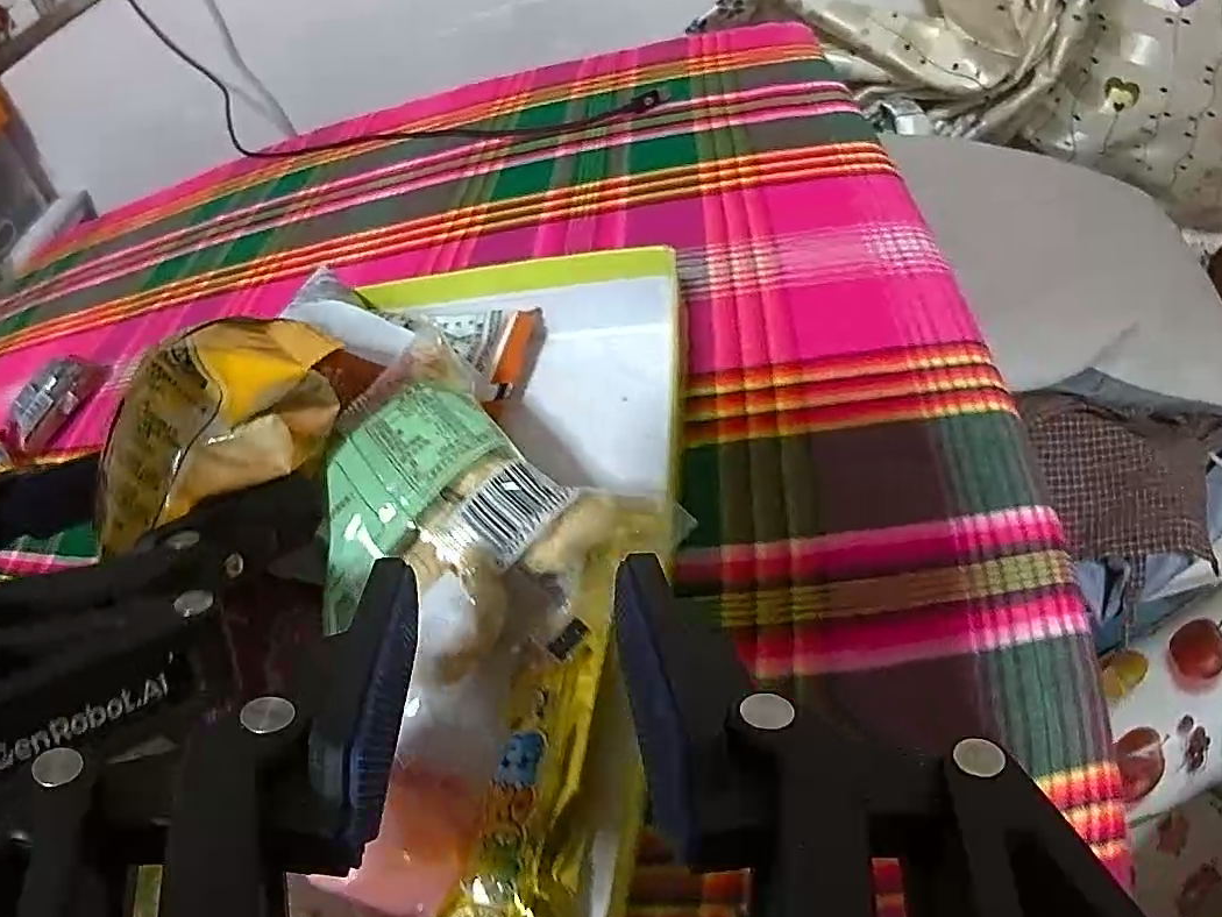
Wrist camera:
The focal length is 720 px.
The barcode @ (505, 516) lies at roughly six inches from the camera.
